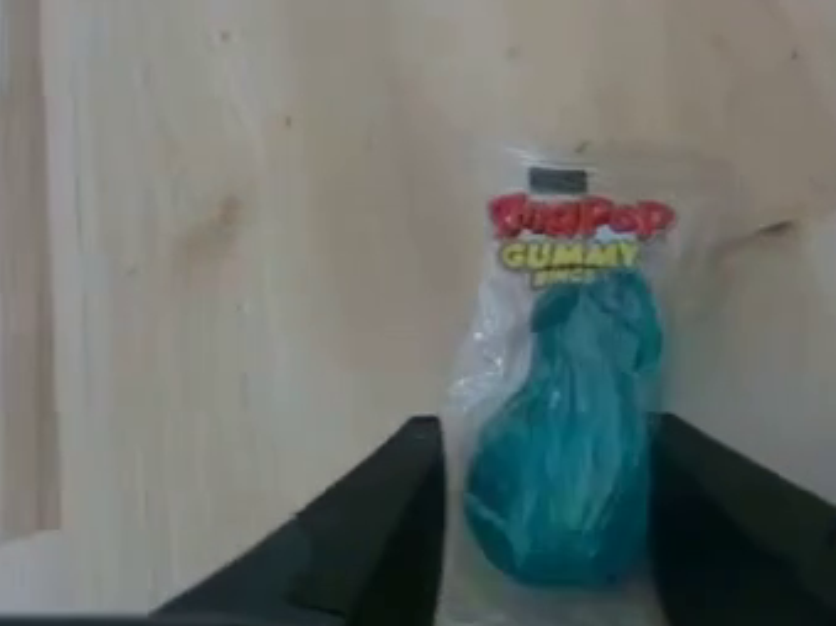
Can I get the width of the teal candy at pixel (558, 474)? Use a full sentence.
The teal candy at pixel (558, 474) is approximately 1.9 centimeters in width.

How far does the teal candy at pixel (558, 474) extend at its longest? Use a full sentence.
Measured end to end, the teal candy at pixel (558, 474) is approximately 3.6 centimeters.

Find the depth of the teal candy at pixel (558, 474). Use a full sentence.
Along the camera's viewing axis, the teal candy at pixel (558, 474) is 9.3 centimeters out.

